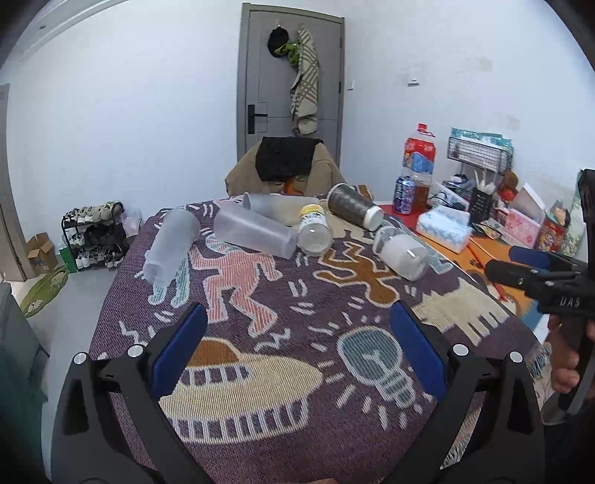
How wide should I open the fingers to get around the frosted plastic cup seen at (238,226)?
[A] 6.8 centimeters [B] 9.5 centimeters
A
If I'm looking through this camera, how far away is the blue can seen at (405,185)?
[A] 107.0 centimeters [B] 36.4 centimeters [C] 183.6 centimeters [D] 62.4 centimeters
D
